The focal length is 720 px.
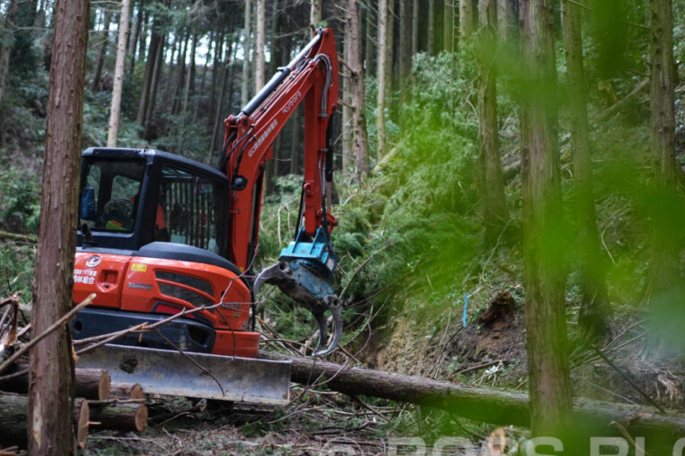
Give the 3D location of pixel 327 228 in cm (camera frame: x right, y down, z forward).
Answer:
(-18, 1, 856)

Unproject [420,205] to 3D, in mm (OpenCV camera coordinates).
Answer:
(990, -286, 9223)

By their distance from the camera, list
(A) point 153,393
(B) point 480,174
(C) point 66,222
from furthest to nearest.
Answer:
(B) point 480,174 > (A) point 153,393 > (C) point 66,222

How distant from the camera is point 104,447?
568 centimetres

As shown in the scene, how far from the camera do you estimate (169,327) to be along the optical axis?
6790mm

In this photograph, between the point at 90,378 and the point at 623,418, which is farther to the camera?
the point at 90,378

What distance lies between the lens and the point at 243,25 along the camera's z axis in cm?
3296

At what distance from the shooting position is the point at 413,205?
9.74m

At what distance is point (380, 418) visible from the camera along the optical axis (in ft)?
25.3

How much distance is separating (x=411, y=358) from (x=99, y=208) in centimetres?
432

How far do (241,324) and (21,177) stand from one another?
41.5ft

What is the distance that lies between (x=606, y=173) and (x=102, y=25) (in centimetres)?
4665

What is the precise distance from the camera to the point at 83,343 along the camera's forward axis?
5.80 metres

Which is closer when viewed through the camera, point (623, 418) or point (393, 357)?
point (623, 418)

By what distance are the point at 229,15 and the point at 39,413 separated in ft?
97.7

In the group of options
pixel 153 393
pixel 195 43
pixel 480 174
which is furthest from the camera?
pixel 195 43

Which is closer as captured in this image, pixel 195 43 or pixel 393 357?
pixel 393 357

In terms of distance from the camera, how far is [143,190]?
22.8ft

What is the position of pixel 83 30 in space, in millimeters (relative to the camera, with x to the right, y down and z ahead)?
(-1798, -1370, 4977)

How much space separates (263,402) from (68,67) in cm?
345

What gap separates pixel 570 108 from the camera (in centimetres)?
105

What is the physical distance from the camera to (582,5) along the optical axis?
3.07ft

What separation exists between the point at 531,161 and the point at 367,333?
7.97 meters
